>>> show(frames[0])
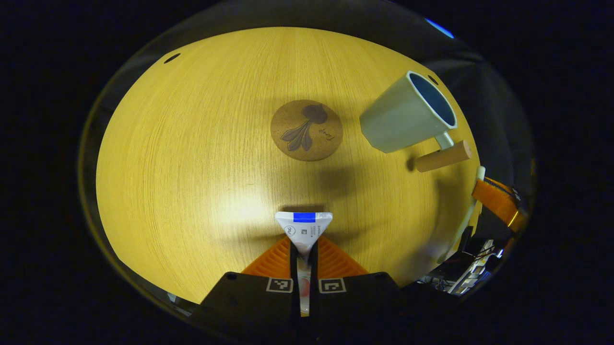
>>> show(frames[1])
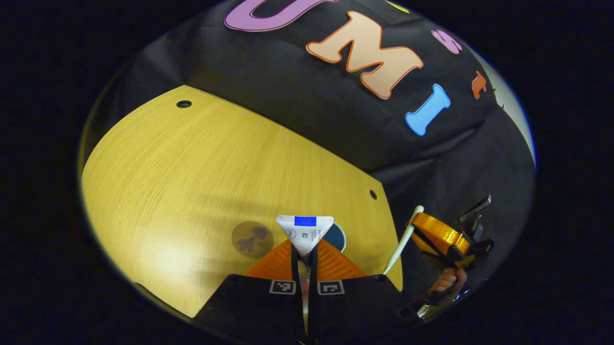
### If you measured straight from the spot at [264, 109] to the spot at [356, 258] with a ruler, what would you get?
~63.9 cm.

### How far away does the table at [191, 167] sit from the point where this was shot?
~26.8 cm.

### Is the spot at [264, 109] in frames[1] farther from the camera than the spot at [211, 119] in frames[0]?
Yes.

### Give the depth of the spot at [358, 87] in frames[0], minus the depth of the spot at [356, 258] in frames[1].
-16.9 cm.

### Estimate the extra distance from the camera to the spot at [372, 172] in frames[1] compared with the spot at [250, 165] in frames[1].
~35.1 cm.

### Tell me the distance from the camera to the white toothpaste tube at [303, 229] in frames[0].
~11.8 cm.

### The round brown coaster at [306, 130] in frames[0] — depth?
~17.1 cm.

